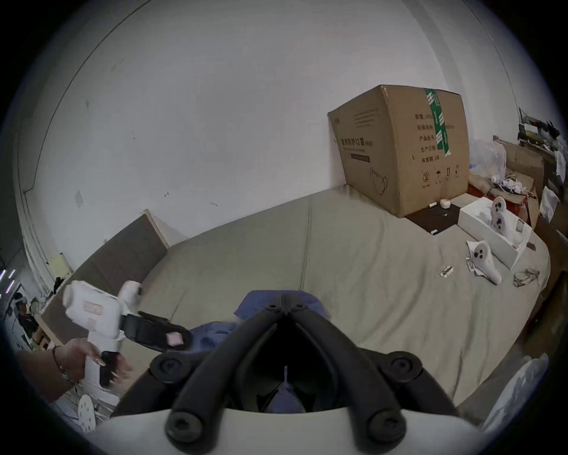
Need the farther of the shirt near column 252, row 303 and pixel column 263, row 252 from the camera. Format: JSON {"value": "pixel column 263, row 252"}
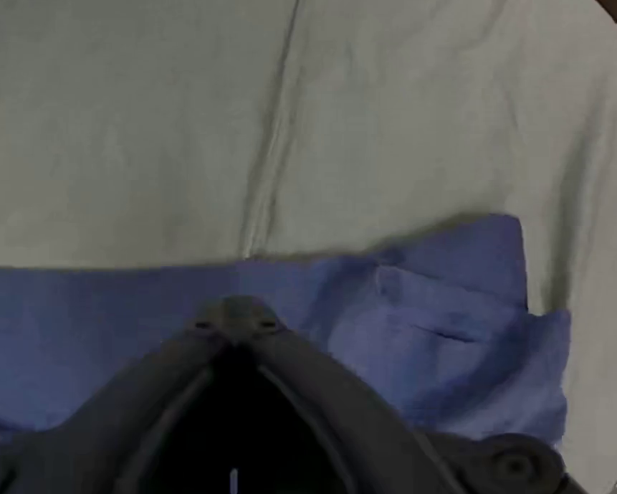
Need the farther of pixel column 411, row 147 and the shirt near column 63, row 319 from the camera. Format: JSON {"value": "pixel column 411, row 147"}
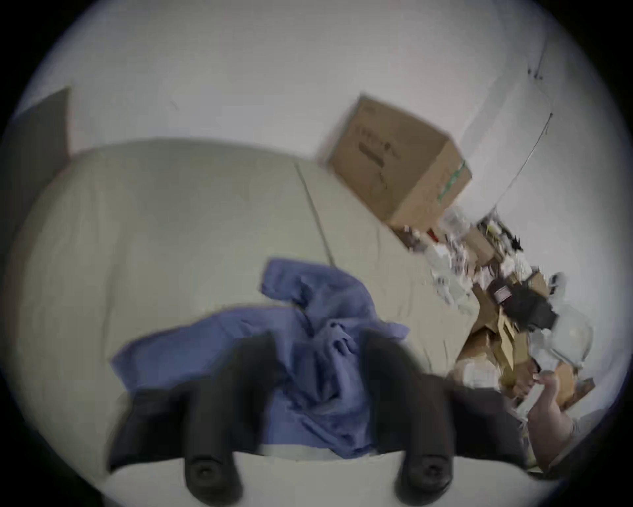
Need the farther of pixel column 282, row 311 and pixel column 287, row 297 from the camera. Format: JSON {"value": "pixel column 287, row 297"}
